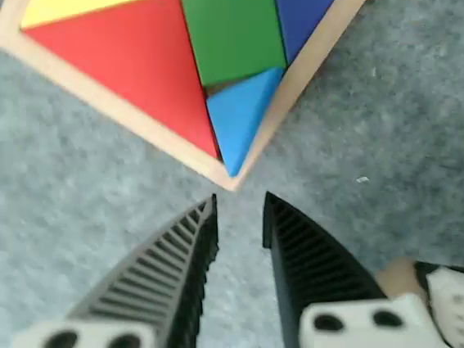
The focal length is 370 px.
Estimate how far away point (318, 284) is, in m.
0.09
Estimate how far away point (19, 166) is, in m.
0.18
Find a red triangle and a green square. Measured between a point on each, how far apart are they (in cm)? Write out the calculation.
Red triangle: pixel (132, 47), depth ≈ 15.2 cm
Green square: pixel (232, 18), depth ≈ 14.6 cm
Difference in the image plane ≈ 4.3 cm
Depth difference = 15.2 - 14.6 = 0.6 cm
Total distance = √(difference in the image plane² + depth difference²) = √(4.3² + 0.6²) = 4.3 cm
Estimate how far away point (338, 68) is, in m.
0.16
